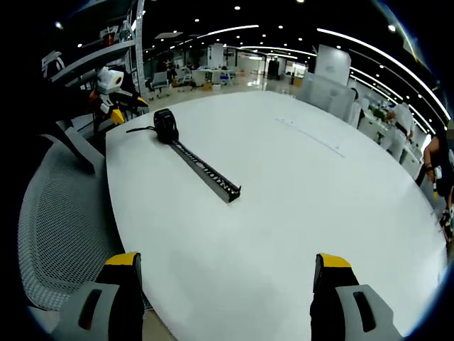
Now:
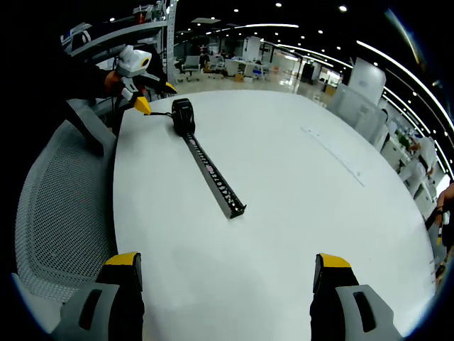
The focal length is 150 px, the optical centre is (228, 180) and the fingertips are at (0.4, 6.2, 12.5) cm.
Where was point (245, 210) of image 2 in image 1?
[240, 192]
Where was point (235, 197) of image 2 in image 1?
[229, 182]
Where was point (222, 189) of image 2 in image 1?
[215, 179]
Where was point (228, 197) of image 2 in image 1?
[223, 184]
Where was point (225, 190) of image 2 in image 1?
[219, 179]
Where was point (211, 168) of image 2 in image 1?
[201, 164]
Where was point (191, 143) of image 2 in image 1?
[178, 148]
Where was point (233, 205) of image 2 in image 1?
[228, 190]
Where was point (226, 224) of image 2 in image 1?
[225, 207]
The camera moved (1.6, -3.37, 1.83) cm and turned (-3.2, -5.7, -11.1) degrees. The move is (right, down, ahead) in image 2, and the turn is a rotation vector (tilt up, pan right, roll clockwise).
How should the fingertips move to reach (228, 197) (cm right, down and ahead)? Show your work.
In image 1: (223, 184)
Lens distortion: small
With the camera's turn undone = (223, 184) rotated by (3.2, 5.7, 11.1) degrees = (238, 176)
Disparity in y = 176 - 197 = -21 px
Pixels from centre = 176 - 180 = -4 px
Depth = (focal length · move down - pixels from centre · move ahead) / disparity = (150 · (-3.37) - (-4) · 1.83) / (-21) = (-505.5 - (-7.32)) / (-21) = -498.18 / (-21) = 23.7 cm
Right of the camera = (x - centre x) · depth / focal length = (228 - 228) · 23.7 / 150 = 0.0 cm
Down from the camera = (y - centre y) · depth / focal length = (197 - 180) · 23.7 / 150 = 2.7 cm
Offset = (right, down, depth) - fingertips = (0.0, 2.7, 23.7) - (0.4, 6.2, 12.5) = (-0.4, -3.5, 11.2) cm
Would closing now pinch that exact spot? no
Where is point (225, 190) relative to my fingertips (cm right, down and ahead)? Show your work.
In image 1: (219, 179)
Lens distortion: small
With the camera's turn undone = (219, 179) rotated by (3.2, 5.7, 11.1) degrees = (235, 170)
Disparity in y = 170 - 190 = -20 px
Pixels from centre = 170 - 180 = -10 px
Depth = (focal length · move down - pixels from centre · move ahead) / disparity = (150 · (-3.37) - (-10) · 1.83) / (-20) = (-505.5 - (-18.3)) / (-20) = -487.2 / (-20) = 24.4 cm
Right of the camera = (x - centre x) · depth / focal length = (225 - 228) · 24.4 / 150 = -0.5 cm
Down from the camera = (y - centre y) · depth / focal length = (190 - 180) · 24.4 / 150 = 1.6 cm
Offset = (right, down, depth) - fingertips = (-0.5, 1.6, 24.4) - (0.4, 6.2, 12.5) = (-0.9, -4.6, 11.9) cm
Would closing now pinch that exact spot? no
